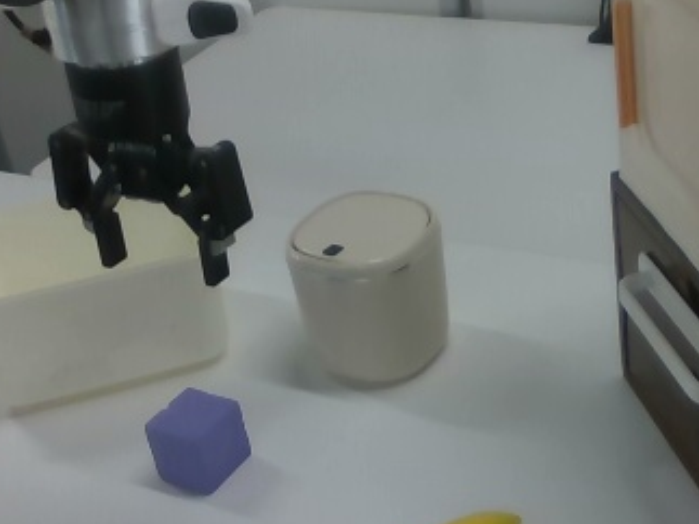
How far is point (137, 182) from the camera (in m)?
0.90
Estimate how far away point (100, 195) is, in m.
0.92
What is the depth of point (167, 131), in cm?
87.0
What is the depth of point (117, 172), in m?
0.90
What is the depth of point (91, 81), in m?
0.84
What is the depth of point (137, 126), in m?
0.86
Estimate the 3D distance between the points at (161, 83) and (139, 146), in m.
0.05
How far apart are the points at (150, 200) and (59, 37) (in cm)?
13.0
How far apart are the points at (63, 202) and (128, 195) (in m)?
0.06
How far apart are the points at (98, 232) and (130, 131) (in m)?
0.12
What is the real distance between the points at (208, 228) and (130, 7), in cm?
15.7
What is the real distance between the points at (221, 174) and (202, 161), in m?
0.02
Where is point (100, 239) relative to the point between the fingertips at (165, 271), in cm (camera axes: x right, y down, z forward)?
-4.7, -2.3, -0.1
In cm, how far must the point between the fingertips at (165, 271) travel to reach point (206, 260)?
5.4
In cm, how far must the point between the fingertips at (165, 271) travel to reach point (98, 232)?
5.5
